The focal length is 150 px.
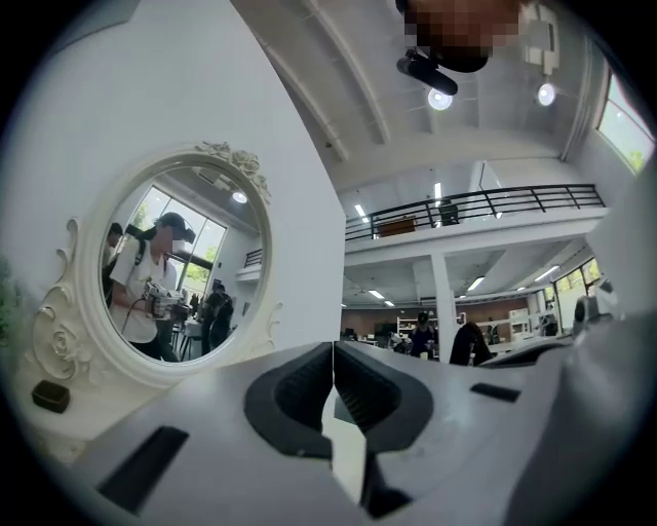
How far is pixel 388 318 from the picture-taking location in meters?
6.08

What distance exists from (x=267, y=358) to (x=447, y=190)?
5975 mm

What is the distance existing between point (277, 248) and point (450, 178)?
18.397ft

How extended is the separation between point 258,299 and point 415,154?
5150mm

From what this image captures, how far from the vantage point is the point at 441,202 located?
314.6 cm

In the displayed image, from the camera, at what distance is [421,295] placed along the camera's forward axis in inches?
211.48

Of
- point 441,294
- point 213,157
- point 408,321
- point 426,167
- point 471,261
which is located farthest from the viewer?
point 408,321

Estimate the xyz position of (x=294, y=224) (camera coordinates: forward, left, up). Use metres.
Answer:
(0.677, 0.170, 0.178)

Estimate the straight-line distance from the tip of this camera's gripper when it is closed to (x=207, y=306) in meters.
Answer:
0.43

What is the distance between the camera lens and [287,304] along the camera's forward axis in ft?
1.90

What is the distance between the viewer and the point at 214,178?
0.39 m

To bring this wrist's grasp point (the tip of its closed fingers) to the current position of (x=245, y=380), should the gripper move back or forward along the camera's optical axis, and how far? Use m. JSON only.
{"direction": "back", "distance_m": 0.057}

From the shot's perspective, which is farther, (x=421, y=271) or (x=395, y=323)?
(x=395, y=323)

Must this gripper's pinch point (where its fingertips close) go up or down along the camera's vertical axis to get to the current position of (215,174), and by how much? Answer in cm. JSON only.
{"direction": "up", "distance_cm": 34.2}

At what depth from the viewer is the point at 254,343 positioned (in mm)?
414

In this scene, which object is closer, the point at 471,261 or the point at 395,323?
the point at 471,261

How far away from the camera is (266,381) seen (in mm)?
55

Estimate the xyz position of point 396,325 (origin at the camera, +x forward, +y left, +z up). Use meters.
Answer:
(5.848, -2.701, -2.554)

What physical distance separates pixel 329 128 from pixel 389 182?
7.820 ft

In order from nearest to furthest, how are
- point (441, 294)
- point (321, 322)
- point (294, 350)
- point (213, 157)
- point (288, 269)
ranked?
point (294, 350) < point (213, 157) < point (288, 269) < point (321, 322) < point (441, 294)

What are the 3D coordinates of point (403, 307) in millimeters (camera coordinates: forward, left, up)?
(5983, -3038, -1855)

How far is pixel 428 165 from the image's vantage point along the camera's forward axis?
337.8 centimetres

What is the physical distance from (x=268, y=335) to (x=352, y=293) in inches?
209.54

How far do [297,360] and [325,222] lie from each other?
99.8cm

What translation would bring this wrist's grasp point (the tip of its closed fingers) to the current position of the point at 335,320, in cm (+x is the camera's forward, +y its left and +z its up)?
(86.2, -1.6, -31.7)

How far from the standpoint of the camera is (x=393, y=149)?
12.443 ft

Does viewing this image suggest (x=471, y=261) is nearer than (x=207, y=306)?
No
